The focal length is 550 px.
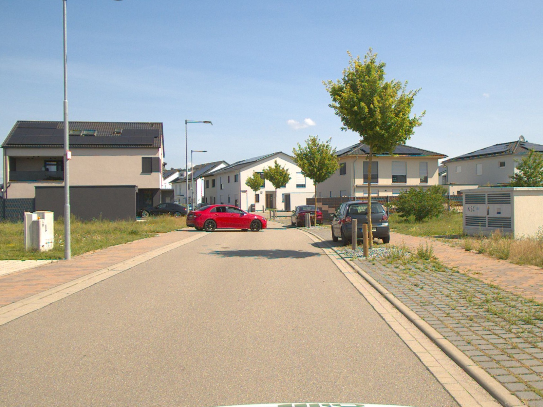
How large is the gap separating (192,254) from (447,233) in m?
10.9

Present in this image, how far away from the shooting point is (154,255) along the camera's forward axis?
50.0 feet

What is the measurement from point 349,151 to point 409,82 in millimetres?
39769

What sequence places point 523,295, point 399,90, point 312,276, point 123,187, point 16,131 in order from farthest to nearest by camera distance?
point 16,131 → point 123,187 → point 399,90 → point 312,276 → point 523,295

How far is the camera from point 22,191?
5009cm

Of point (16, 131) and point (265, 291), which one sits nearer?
point (265, 291)

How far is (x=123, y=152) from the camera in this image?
51.5 meters

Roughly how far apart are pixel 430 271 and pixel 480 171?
55.6m

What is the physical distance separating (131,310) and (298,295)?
8.72 feet

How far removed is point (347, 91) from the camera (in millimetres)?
14944

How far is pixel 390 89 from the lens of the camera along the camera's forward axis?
49.7 feet

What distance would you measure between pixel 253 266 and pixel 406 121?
18.4ft

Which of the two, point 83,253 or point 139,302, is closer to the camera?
point 139,302

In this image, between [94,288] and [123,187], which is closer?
[94,288]

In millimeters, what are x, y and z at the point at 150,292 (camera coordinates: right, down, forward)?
(-2019, 1418, 9242)

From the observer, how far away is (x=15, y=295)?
8749mm

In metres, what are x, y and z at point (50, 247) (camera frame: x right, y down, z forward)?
(-6.25, 1.19, 15.77)

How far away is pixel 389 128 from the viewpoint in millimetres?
15680

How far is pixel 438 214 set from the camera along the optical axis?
34002 millimetres

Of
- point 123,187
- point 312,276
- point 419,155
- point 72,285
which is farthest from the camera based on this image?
point 419,155

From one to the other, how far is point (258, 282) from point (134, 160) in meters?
43.2

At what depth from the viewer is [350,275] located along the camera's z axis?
37.6 feet

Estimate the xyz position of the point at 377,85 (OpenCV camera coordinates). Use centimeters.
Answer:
(292, -311, 1502)
